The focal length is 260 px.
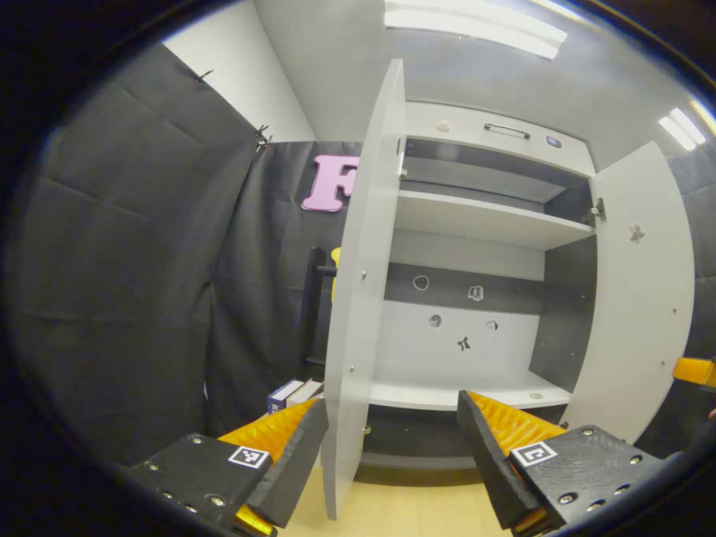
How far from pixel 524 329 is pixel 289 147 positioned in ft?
4.621

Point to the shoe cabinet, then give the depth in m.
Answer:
(485, 224), 0.537 m

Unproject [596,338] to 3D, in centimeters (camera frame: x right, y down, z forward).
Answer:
(51.8, 17.6, 34.1)

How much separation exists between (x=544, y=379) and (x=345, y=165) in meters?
1.275

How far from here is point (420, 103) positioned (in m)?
0.515

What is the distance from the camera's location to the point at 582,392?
32.0 cm

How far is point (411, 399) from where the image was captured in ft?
1.328

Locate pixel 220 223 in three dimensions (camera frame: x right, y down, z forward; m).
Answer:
(-0.603, -0.221, 0.956)

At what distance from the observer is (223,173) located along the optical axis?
0.929 m

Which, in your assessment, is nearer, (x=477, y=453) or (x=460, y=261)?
(x=477, y=453)

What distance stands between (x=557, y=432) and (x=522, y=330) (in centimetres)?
72.1

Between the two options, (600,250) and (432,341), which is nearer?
(600,250)

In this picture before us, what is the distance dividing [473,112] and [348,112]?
2.220 meters

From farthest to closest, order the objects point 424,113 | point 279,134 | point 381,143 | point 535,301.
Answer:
1. point 279,134
2. point 535,301
3. point 424,113
4. point 381,143

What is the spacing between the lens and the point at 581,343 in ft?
1.292

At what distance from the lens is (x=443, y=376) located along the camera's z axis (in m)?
0.629

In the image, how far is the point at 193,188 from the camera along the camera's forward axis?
78.3 centimetres

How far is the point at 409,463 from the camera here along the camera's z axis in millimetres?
517
